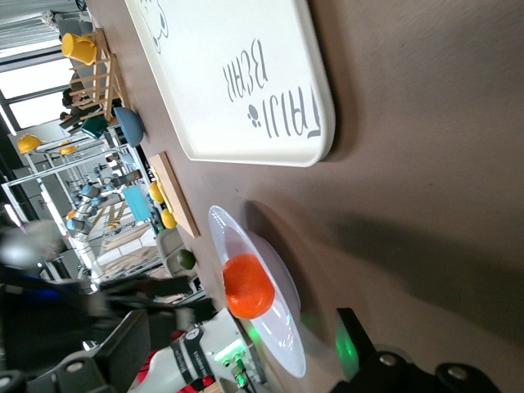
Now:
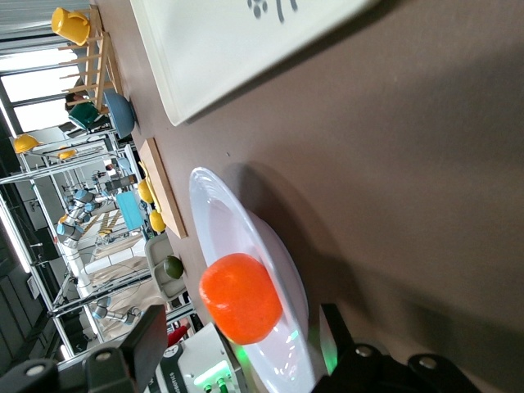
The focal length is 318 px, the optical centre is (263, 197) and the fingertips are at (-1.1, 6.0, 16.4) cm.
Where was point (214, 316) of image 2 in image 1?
[229, 301]
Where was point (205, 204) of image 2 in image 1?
[221, 229]
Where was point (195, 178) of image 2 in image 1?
[213, 213]
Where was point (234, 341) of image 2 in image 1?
[245, 318]
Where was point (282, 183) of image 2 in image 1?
[276, 219]
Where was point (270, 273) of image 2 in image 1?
[268, 275]
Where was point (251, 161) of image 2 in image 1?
[254, 200]
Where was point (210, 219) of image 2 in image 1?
[224, 238]
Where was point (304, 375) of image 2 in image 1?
[298, 346]
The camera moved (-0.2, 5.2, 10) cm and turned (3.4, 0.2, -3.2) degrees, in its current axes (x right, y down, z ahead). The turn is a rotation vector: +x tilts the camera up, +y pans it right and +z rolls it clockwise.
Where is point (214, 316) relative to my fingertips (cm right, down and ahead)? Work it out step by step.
Same point in image 1: (229, 301)
Lens distortion: small
Without the rotation = (229, 301) rotated by (-3.4, -0.2, 3.2) degrees = (221, 320)
Shift in x = 221 - 214 = 7 px, too small to triangulate
Depth ≈ 22.0 cm
Right of the camera = (x - centre x) * depth / focal length = (214 - 263) * 22.0 / 318 = -3.4 cm
Down from the camera = (y - centre y) * depth / focal length = (316 - 197) * 22.0 / 318 = 8.2 cm
From the fingertips = (right, down, depth) - fingertips = (-3.4, 8.2, 22.0) - (-1.1, 6.0, 16.4) = (-2.3, 2.2, 5.6) cm
Between the fingers? no
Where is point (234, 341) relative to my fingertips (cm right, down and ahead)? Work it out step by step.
Same point in image 1: (245, 318)
Lens distortion: small
Without the rotation = (245, 318) rotated by (-3.4, -0.2, 3.2) degrees = (236, 339)
Shift in x = 236 - 234 = 2 px, too small to triangulate
Depth ≈ 22.6 cm
Right of the camera = (x - centre x) * depth / focal length = (234 - 263) * 22.6 / 318 = -2.1 cm
Down from the camera = (y - centre y) * depth / focal length = (341 - 197) * 22.6 / 318 = 10.2 cm
From the fingertips = (right, down, depth) - fingertips = (-2.1, 10.2, 22.6) - (-1.1, 6.0, 16.4) = (-1.0, 4.2, 6.2) cm
Between the fingers? no
